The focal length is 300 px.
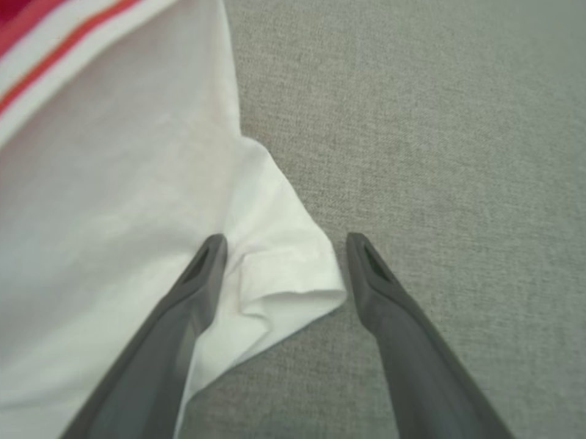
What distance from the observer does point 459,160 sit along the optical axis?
13.2 cm

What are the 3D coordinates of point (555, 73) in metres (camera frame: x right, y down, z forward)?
(0.166, -0.093, 0.192)

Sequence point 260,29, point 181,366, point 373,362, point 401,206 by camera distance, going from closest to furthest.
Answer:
point 181,366
point 373,362
point 401,206
point 260,29

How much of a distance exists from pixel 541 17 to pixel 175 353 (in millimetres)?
344

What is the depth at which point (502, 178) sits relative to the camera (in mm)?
132

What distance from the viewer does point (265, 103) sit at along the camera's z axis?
4.90 inches

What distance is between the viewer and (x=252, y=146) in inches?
4.29

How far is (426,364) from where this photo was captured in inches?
2.51

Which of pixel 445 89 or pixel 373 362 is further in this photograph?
pixel 445 89

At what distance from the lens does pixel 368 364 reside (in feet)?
0.295

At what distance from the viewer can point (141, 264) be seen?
8.9cm

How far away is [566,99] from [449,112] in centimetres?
9.5

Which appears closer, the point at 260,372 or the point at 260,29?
the point at 260,372

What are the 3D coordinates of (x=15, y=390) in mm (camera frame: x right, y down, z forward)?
(-70, 43, 68)

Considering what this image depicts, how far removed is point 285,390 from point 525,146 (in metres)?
0.153

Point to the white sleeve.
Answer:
(129,214)

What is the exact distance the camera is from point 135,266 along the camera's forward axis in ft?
0.291

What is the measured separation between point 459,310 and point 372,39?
142 millimetres
